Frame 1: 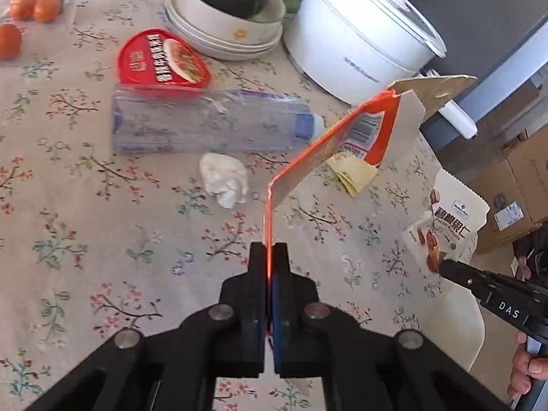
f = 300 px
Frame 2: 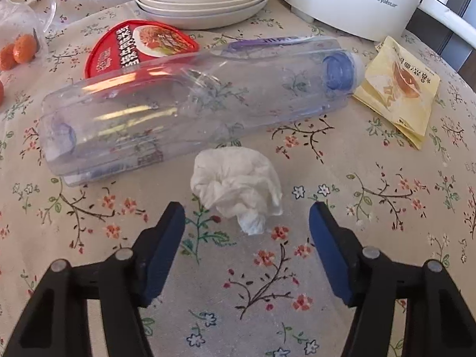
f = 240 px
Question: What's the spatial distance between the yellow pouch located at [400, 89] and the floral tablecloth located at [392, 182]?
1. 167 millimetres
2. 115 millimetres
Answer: 2.

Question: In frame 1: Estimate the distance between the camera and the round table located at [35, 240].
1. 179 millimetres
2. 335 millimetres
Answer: 1.

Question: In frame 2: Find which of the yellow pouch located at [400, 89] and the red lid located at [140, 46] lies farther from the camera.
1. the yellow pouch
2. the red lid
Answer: 1.

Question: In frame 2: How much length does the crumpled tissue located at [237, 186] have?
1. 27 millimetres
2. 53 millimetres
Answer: 2.

